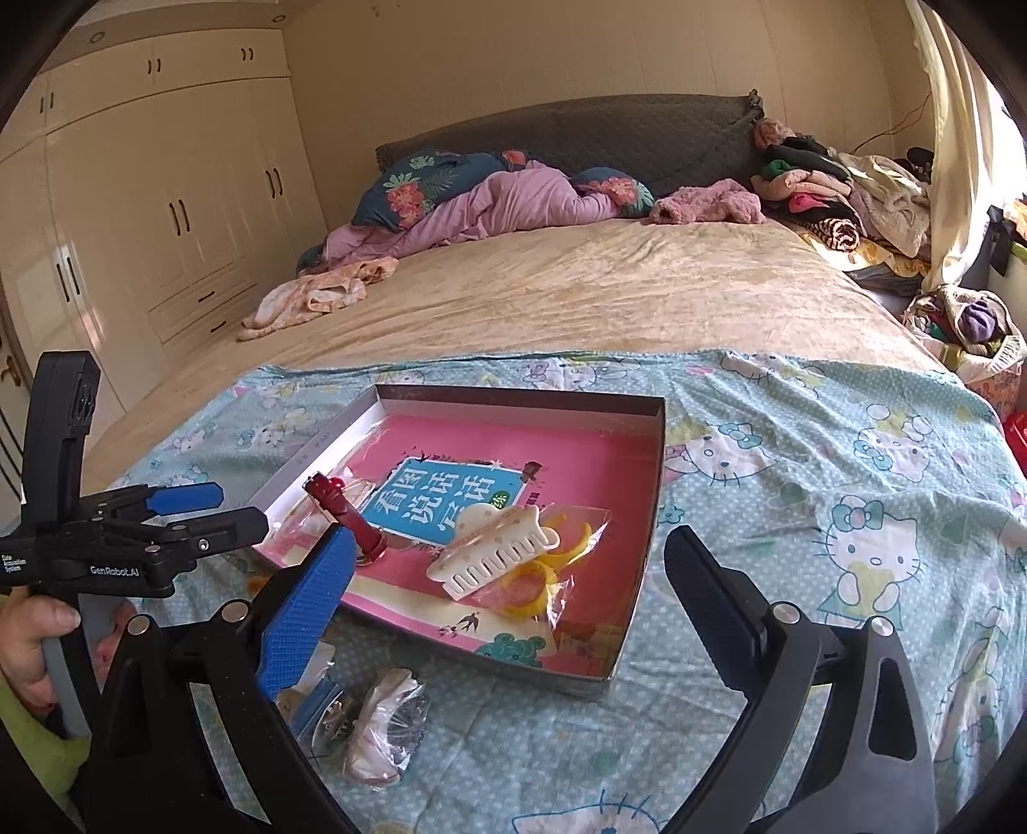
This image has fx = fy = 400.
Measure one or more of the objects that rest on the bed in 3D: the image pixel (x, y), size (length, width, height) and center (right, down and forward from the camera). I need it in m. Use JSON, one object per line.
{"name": "clear plastic bag", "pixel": [515, 573], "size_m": [0.084, 0.069, 0.044], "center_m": [0.006, 0.079, 0.220]}

